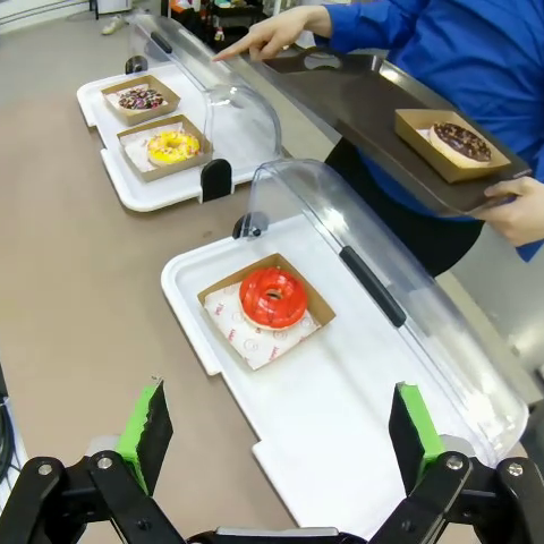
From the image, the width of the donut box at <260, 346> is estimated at 13.6cm.
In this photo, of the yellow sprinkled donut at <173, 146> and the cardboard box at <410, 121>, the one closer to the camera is the cardboard box.
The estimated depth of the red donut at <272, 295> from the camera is 54.6cm.
